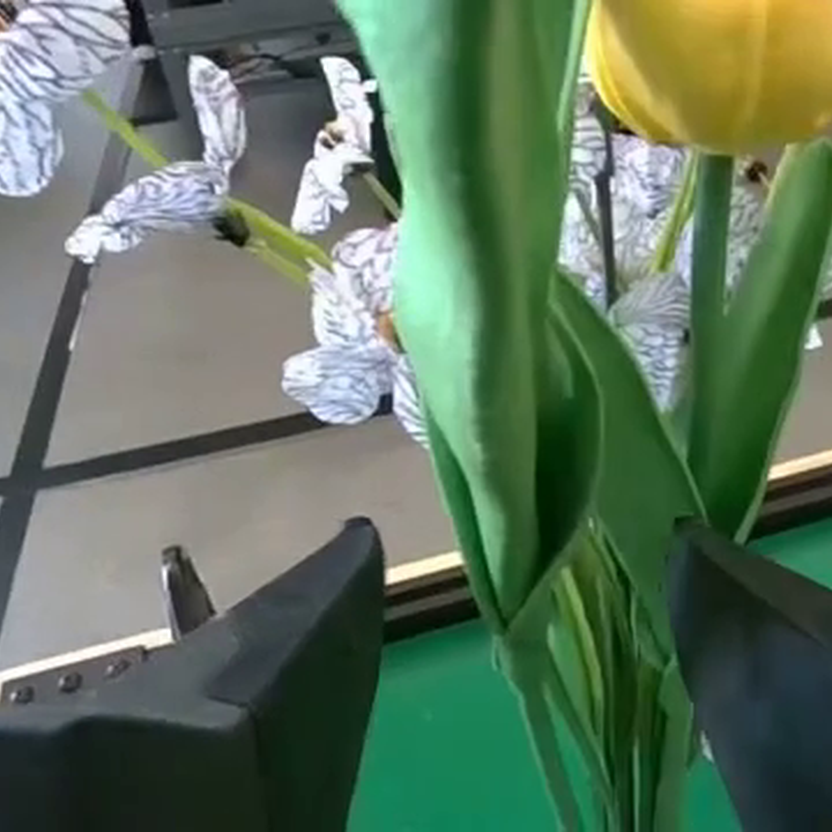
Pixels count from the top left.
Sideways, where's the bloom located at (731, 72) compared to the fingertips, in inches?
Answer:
Right by 0.9in
